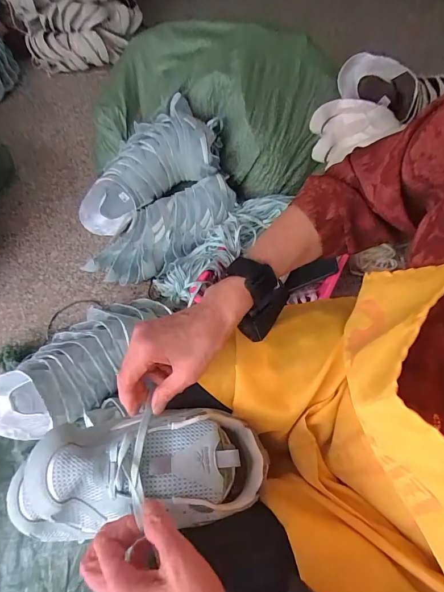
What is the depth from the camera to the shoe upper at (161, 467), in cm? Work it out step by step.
Edges: (7, 488), (265, 452)
Real size parallel to the image plane ~ 27.6 cm
Size in pixels = sqrt((265 - 7)**2 + (488 - 452)**2) = 260 px
Focal length ~ 330 px
Distance = focal length * real size / size in pixels = 330 * 27.6 / 260 = 35.0 cm
